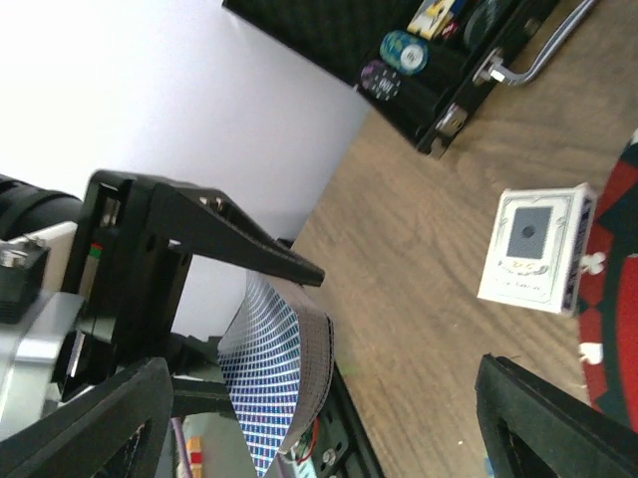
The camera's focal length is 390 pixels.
> Identify the one closer to the camera: pixel column 126, row 247 or pixel column 409, row 43.
pixel column 126, row 247
> Estimate the distance from the camera to pixel column 514, row 215. Roughly is fine.
approximately 0.31 m
> Verify: pixel column 355, row 126 has smaller depth from the camera than pixel column 468, row 462. (Y/N)
N
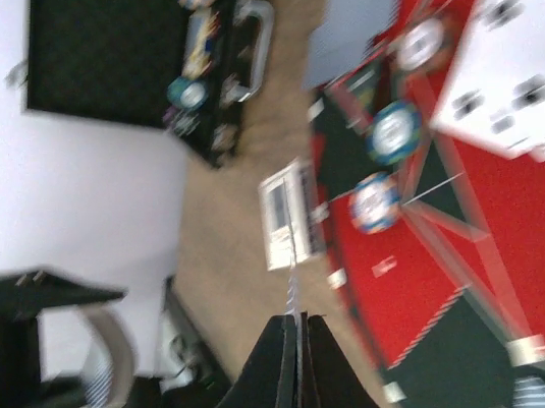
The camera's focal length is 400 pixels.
> Identify the one closer to the camera: pixel column 374, row 177 or pixel column 199, row 401.
pixel column 374, row 177
> Estimate the distance from the camera to pixel column 160, row 397. Roughly is fine.
approximately 0.50 m
> Verify: pixel column 480, row 121 has smaller depth from the camera than pixel column 153, row 376. (Y/N)
Y
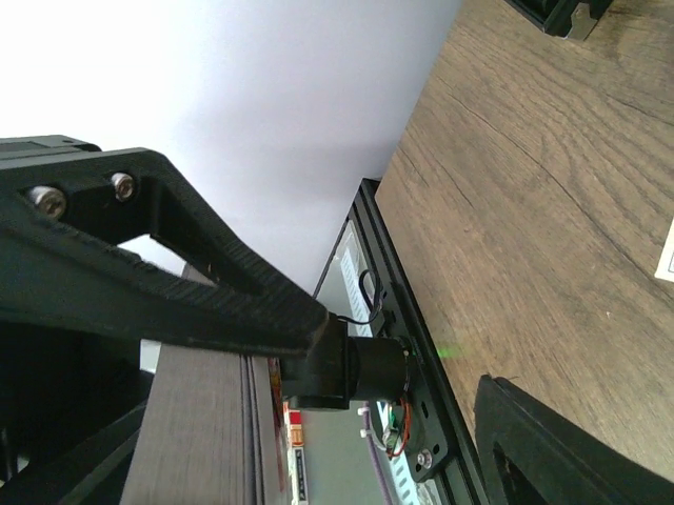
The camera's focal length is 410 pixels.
> Identify the one closer to the camera: pixel column 656, row 394 or pixel column 280, row 202.
pixel column 656, row 394
> Estimate the distance from the camera to pixel column 36, row 412. Roughly is fine.
approximately 0.12 m
> Verify: pixel column 322, row 161 has smaller depth from the camera than pixel column 456, row 256. (Y/N)
N
